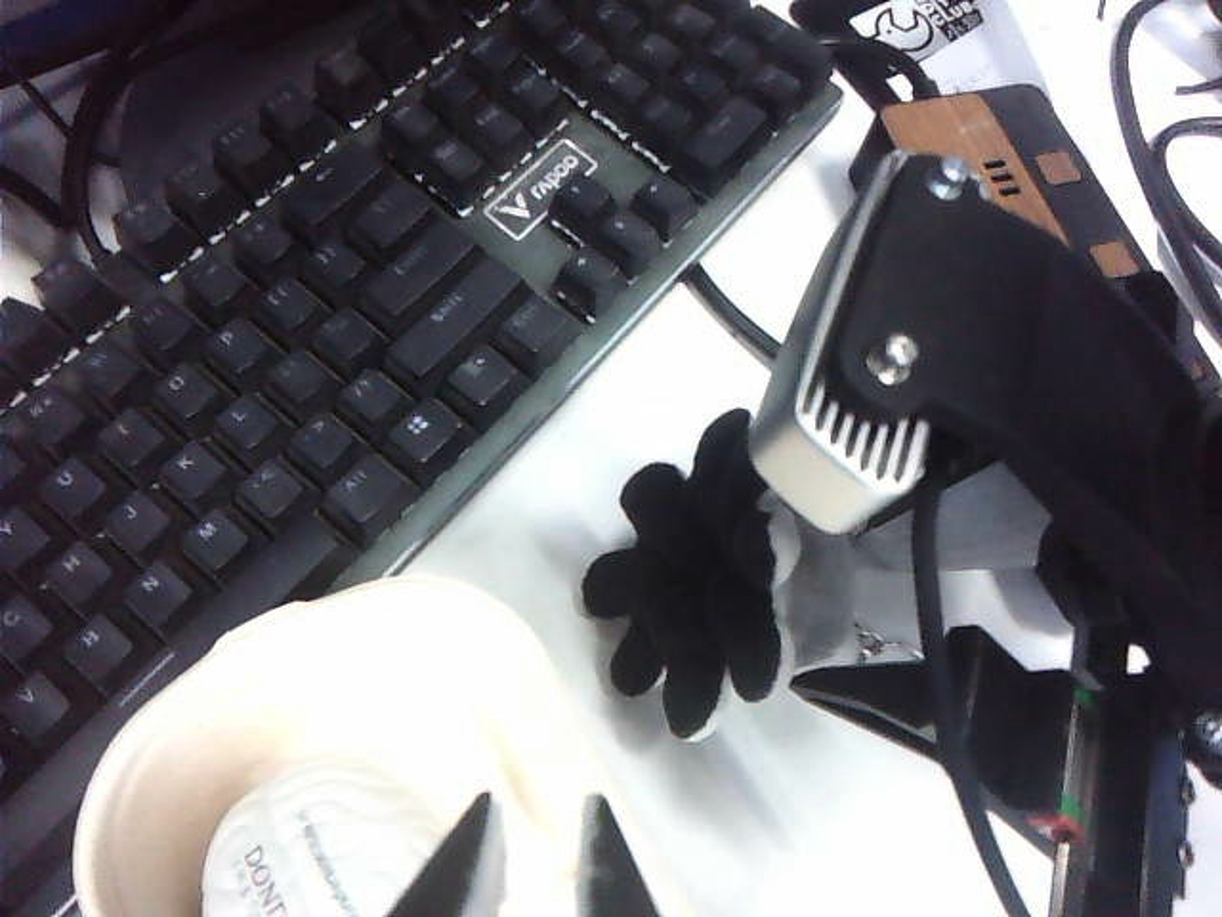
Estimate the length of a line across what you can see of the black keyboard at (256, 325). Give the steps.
True size ~ 13.2 cm
Edge pixels: (135, 204), (446, 516)
Size in pixels = sqrt((446 - 135)**2 + (516 - 204)**2) = 441 px
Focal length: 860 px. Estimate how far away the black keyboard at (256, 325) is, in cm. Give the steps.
Depth = focal length * true size / size in pixels = 860 * 13.2 / 441 = 25.7 cm
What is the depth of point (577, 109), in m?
0.30
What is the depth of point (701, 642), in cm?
23.6
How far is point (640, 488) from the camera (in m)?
0.27
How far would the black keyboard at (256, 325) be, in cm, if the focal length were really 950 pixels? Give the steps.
Depth = focal length * true size / size in pixels = 950 * 13.2 / 441 = 28.4 cm
